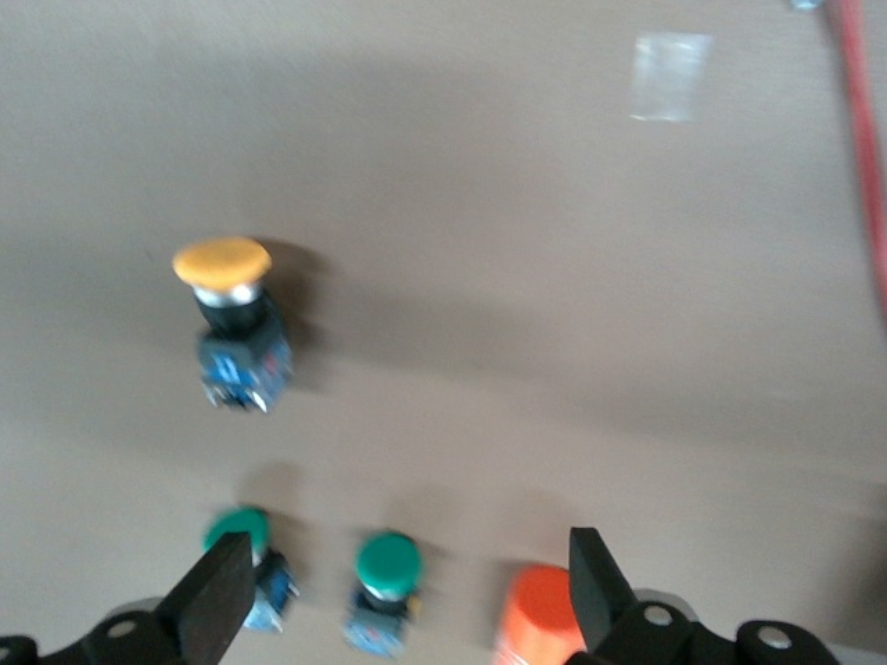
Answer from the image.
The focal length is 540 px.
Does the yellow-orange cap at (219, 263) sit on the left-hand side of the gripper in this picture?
Yes.
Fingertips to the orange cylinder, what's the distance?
roughly 16.4 centimeters
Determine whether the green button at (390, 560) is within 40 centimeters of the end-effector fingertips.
Yes.
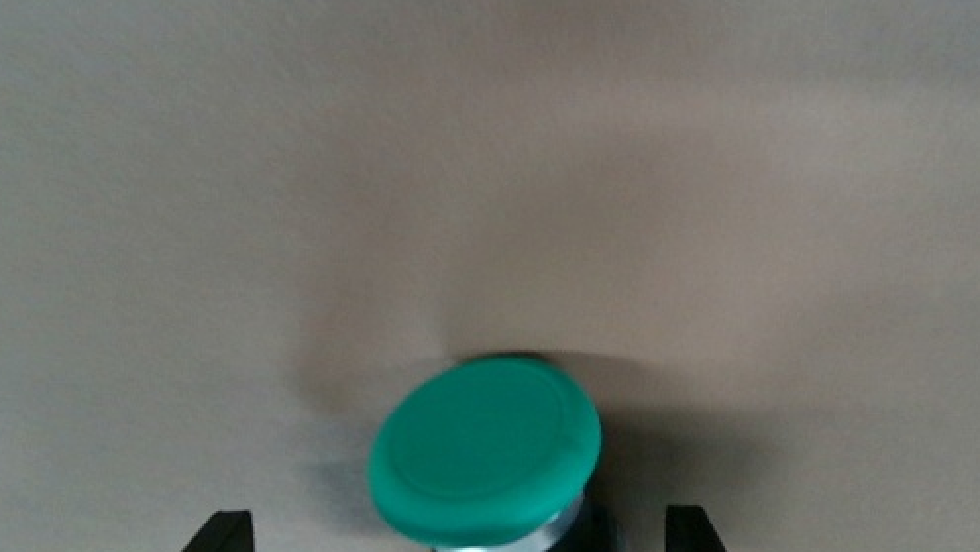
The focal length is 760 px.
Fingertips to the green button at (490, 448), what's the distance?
roughly 5.5 centimeters
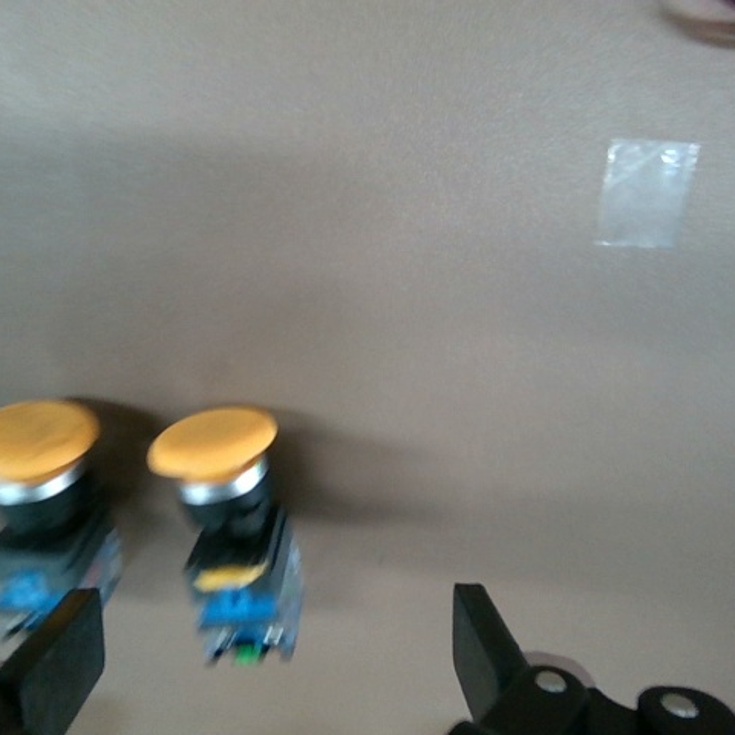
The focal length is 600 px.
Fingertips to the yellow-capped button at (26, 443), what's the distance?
roughly 9.0 centimeters
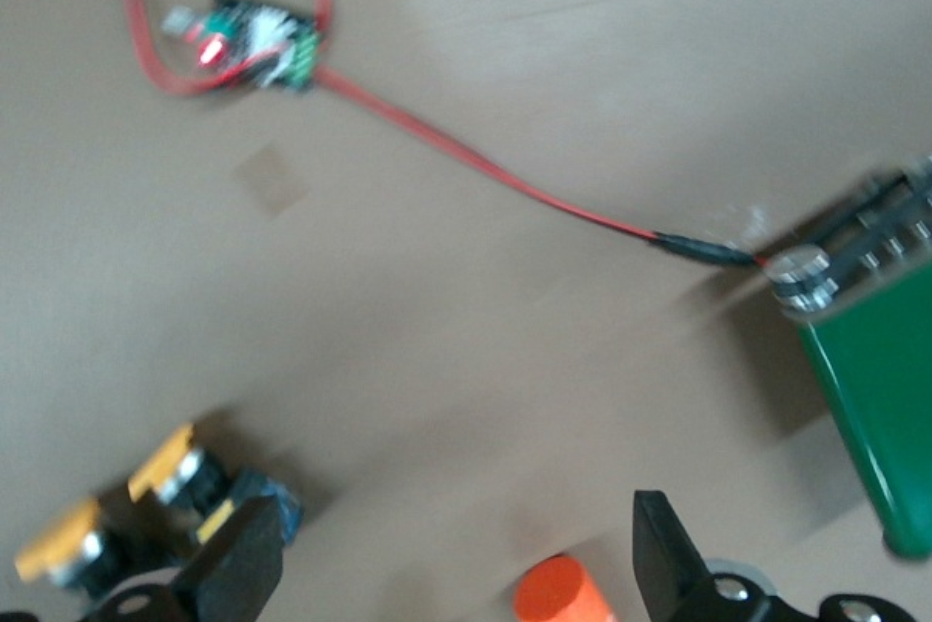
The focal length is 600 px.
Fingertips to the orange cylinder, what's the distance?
roughly 19.5 centimeters
